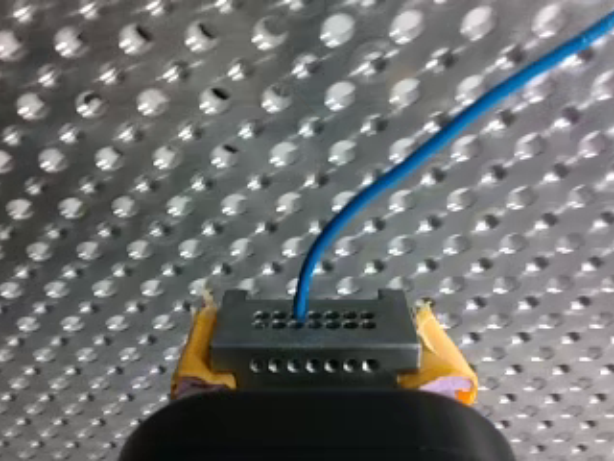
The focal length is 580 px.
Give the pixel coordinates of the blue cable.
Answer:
(430, 145)

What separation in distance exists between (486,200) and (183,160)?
0.348 feet

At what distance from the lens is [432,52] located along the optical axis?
6.80 inches

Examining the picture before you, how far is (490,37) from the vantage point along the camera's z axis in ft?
0.56

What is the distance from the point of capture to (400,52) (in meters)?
0.17

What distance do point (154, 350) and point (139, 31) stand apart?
0.468ft

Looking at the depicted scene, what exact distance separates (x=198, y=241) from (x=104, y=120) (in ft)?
0.18

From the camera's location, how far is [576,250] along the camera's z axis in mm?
212

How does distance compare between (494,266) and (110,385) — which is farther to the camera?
(110,385)

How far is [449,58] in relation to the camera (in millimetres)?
173

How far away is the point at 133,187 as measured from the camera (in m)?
0.21

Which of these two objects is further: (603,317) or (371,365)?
(603,317)

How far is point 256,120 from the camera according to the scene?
0.19 m

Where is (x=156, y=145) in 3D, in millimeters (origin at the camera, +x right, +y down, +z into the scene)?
(-51, -29, 196)

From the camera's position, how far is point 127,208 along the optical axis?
0.21 metres

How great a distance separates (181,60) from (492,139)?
0.332ft

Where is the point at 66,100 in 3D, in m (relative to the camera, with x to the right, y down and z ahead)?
(-0.078, -0.042, 0.188)

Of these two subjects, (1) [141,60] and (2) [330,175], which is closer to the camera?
(1) [141,60]
